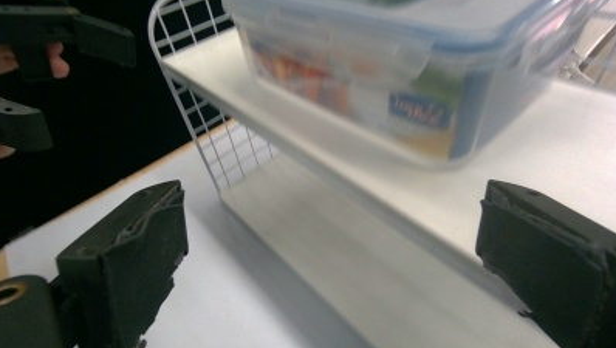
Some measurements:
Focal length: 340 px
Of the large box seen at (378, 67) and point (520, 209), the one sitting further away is the large box seen at (378, 67).
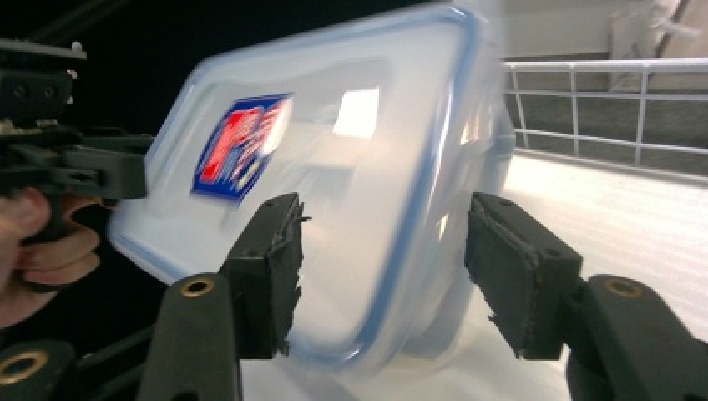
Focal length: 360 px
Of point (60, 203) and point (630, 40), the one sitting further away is point (630, 40).
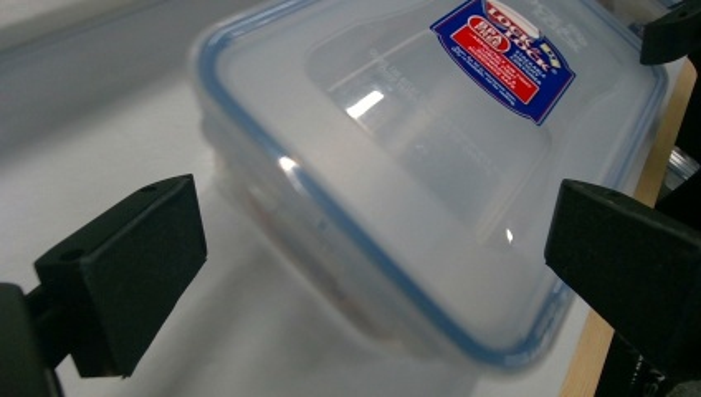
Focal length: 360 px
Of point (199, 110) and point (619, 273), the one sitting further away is point (199, 110).
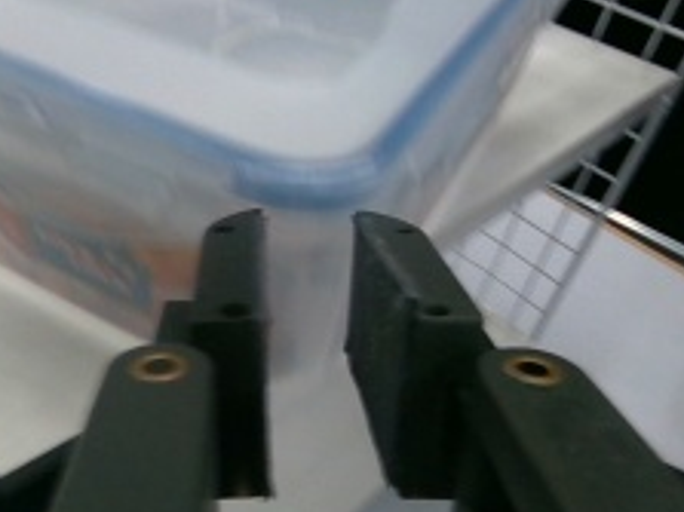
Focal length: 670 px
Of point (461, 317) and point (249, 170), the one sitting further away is point (249, 170).
